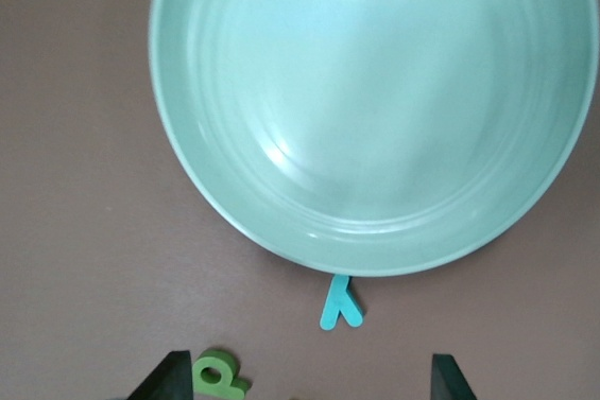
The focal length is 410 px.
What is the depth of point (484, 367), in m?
0.23
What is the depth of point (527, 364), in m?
0.23
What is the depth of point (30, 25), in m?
0.20
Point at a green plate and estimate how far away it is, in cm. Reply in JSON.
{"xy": [372, 106], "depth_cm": 20.6}
